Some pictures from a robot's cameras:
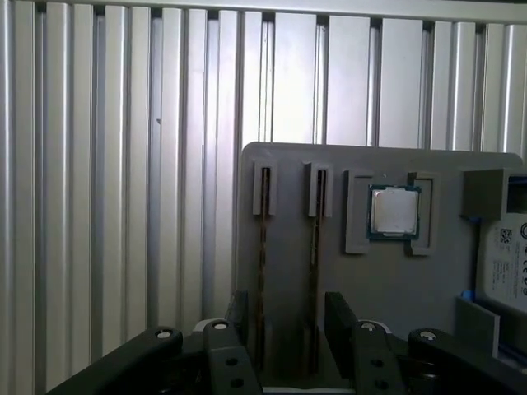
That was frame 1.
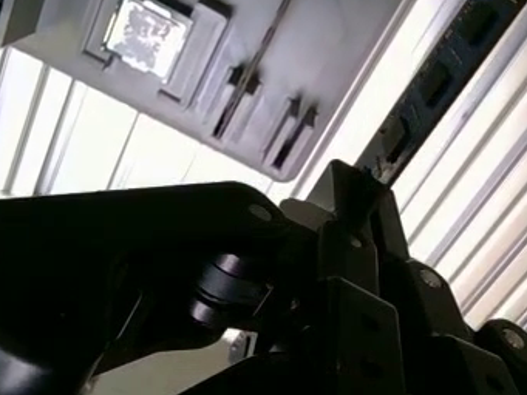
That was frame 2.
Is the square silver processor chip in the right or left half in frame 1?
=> Right.
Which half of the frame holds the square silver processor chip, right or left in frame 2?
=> Left.
